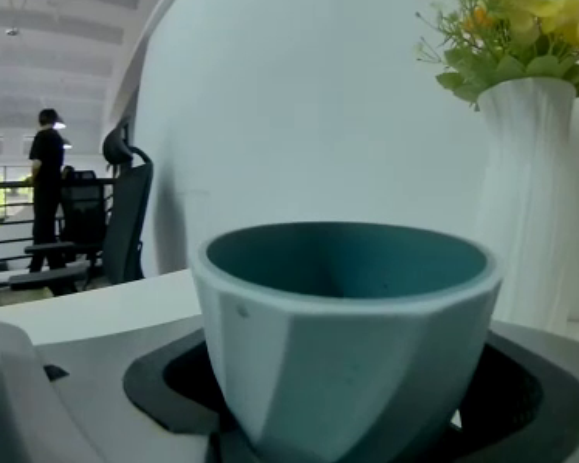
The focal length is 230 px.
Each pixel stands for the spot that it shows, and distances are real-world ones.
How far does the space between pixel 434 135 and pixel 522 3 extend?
188mm

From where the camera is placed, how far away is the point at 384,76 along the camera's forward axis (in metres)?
0.268

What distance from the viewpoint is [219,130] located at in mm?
615

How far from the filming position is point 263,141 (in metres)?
0.478

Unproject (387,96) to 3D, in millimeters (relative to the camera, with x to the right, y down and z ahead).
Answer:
(132, -188, 271)

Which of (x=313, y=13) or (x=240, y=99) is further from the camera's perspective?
(x=240, y=99)

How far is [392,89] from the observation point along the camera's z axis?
10.39 inches

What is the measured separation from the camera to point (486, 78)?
10.0cm

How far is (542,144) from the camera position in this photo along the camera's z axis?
8.4 centimetres

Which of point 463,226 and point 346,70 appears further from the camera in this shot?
point 346,70

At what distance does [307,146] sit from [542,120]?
34.7 cm

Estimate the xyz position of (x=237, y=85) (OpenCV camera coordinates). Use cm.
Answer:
(-14.7, -36.2, 53.5)

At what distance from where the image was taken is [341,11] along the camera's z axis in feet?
0.970

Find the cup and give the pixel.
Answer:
[341, 330]

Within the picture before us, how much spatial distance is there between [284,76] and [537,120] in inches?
17.58

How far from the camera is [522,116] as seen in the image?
0.090 m

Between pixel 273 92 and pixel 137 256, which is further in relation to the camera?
pixel 137 256

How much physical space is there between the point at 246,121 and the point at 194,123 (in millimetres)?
332
